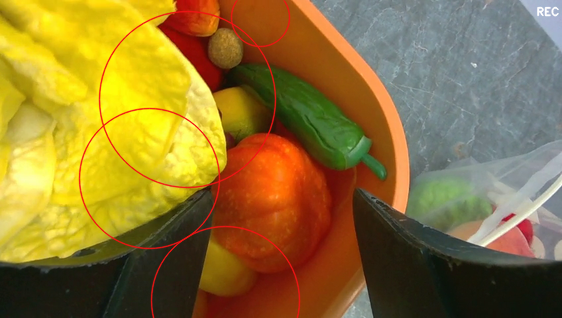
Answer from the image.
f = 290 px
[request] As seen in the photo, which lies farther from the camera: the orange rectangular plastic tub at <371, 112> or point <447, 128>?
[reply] My answer is point <447, 128>.
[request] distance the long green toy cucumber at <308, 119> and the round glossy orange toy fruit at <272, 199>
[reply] They're about 50mm apart.
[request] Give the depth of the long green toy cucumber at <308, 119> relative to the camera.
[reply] 163mm.
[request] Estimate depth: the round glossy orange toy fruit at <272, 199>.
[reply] 147mm from the camera.
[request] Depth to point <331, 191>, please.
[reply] Roughly 183mm.
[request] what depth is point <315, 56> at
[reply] Around 168mm.
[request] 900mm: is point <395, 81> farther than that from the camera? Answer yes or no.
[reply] no
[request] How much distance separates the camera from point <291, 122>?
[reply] It's about 171mm away.
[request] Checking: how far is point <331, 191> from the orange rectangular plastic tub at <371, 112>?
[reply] About 56mm apart.
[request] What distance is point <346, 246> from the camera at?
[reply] Roughly 153mm.
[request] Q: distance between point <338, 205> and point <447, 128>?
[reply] 259mm or so.
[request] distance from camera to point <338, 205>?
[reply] The depth is 178mm.
